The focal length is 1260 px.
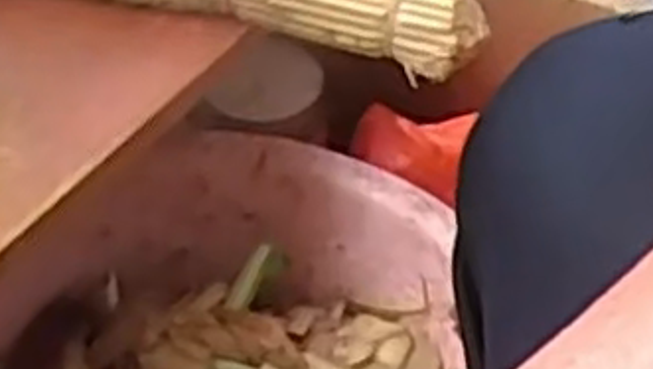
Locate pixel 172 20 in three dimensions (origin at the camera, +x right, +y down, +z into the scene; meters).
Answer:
(-0.078, -0.083, 0.634)

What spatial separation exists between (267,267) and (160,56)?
0.518 ft

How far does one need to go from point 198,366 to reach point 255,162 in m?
0.12

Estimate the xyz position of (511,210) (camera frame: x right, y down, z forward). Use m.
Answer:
(0.057, 0.008, 0.394)

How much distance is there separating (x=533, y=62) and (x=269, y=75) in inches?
18.36

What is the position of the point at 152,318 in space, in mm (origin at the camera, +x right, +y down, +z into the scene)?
(-97, 75, 709)

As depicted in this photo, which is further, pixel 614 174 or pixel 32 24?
pixel 32 24

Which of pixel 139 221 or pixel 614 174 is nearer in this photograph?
pixel 614 174

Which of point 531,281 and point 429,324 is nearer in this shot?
point 531,281

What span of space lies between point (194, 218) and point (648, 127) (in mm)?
403

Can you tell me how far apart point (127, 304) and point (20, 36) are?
180mm

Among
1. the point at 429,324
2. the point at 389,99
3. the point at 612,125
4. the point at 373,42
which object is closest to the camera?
the point at 612,125

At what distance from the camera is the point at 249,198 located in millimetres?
745

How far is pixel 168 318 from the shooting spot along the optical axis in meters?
0.71

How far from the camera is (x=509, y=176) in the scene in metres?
0.39

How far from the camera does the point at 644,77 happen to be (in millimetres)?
383

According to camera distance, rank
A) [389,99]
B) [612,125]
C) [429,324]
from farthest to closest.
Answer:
1. [389,99]
2. [429,324]
3. [612,125]

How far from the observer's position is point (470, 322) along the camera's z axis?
1.310 ft

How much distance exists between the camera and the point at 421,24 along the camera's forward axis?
0.60m

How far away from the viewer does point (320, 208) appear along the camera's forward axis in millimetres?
734

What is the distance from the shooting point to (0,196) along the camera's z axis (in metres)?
0.55

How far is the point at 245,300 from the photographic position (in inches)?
28.28

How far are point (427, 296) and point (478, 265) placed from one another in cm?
31.4
